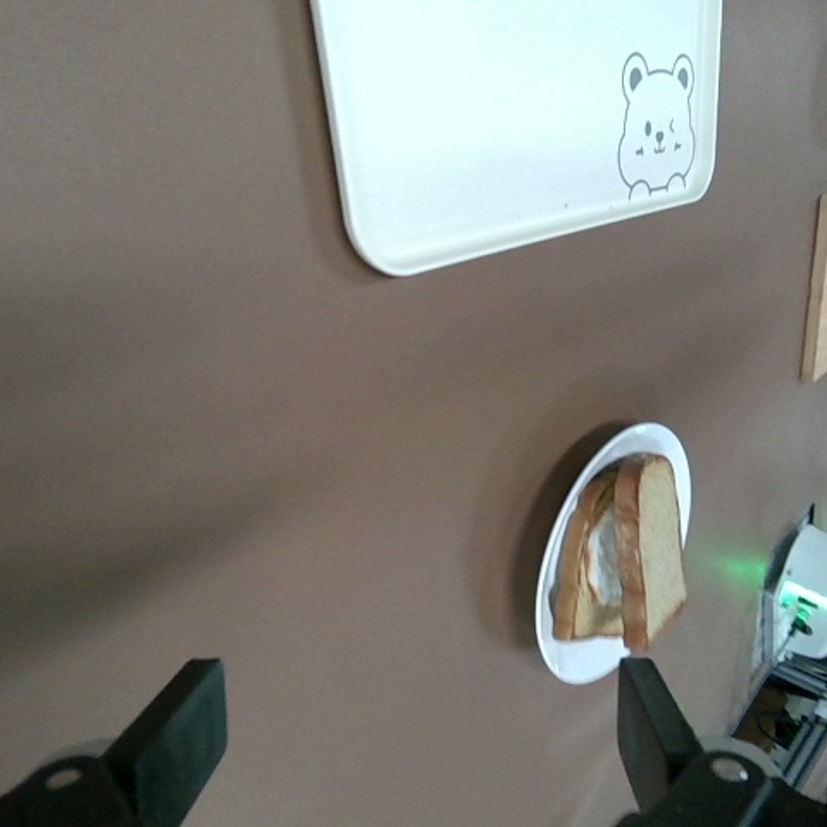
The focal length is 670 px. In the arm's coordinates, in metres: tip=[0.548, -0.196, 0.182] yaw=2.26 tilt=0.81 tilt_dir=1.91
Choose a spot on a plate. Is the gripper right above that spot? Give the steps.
Plate: at (579, 659)
Spot straight below the gripper: (146, 471)
Gap right in the image ≈ 0.301 m
Gap up in the image ≈ -0.262 m
Image right, in the arm's axes = (cos(yaw), sin(yaw)) = (cos(2.26), sin(2.26)) = (-0.636, 0.772)
Image up, in the arm's axes = (-sin(yaw), cos(yaw)) = (-0.772, -0.636)
Move = gap right × image right + gap up × image up = 0.301 × (-0.636, 0.772) + (-0.262) × (-0.772, -0.636) = (0.011, 0.399) m
New position = tip + move = (0.548, -0.196) + (0.011, 0.399) = (0.559, 0.203) m
Distance to move = √(0.011² + 0.399²) = 0.399 m
Lined up (within 0.02 m)? 0.399 ≥ 0.02, so no
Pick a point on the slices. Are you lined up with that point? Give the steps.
Slices: at (653, 547)
Spot straight below the gripper: (146, 471)
Gap right in the image ≈ 0.338 m
Gap up in the image ≈ -0.156 m
Image right, in the arm's axes = (cos(yaw), sin(yaw)) = (cos(2.26), sin(2.26)) = (-0.636, 0.772)
Image up, in the arm's axes = (-sin(yaw), cos(yaw)) = (-0.772, -0.636)
Move = gap right × image right + gap up × image up = 0.338 × (-0.636, 0.772) + (-0.156) × (-0.772, -0.636) = (-0.095, 0.360) m
New position = tip + move = (0.548, -0.196) + (-0.095, 0.360) = (0.453, 0.164) m
Distance to move = √((-0.095)² + 0.360²) = 0.372 m
Lined up (within 0.02 m)? 0.372 ≥ 0.02, so no
